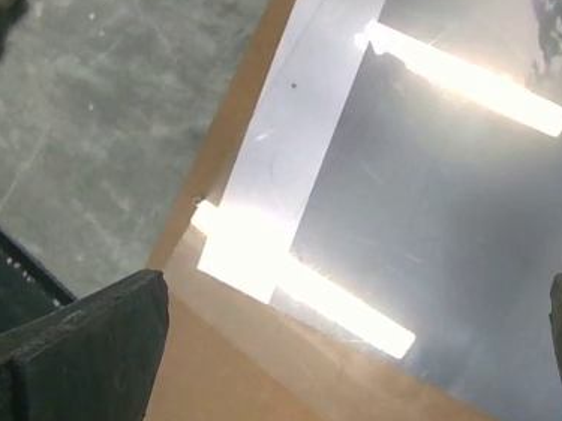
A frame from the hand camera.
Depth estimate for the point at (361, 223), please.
264 mm.

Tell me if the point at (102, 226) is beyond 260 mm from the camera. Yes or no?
Yes.

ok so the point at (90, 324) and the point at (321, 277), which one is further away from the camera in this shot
The point at (321, 277).

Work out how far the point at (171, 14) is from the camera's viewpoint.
312 mm.

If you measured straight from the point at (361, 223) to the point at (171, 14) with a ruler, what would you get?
136 mm.

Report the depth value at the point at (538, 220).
232 mm.

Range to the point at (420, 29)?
253 mm.

